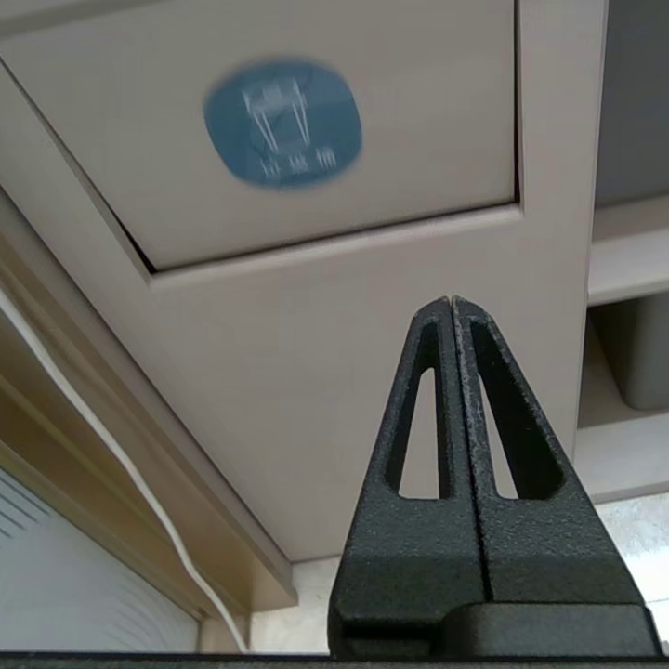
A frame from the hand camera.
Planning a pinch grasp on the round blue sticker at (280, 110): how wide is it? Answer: 9.8 centimeters
